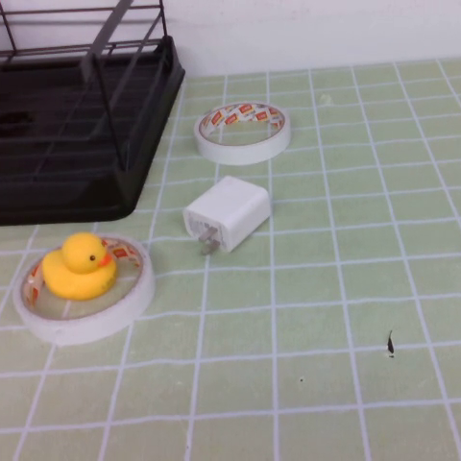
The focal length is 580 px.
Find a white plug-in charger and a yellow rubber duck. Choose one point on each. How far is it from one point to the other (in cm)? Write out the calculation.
White plug-in charger: at (226, 214), depth ≈ 40.3 cm
Yellow rubber duck: at (77, 268), depth ≈ 36.8 cm
Offset across the image ≈ 9.7 cm
Depth offset = 40.3 - 36.8 = 3.5 cm
Straight-line distance = √(offset across the image² + depth offset²) = √(9.7² + 3.5²) = 10.3 cm
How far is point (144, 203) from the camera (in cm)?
46.3
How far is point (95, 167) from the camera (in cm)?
44.7
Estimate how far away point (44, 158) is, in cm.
46.8
